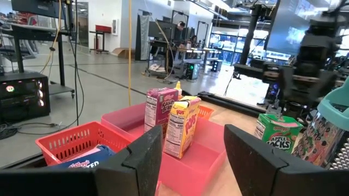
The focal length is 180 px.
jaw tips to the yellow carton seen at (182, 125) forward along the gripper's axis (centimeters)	21.1
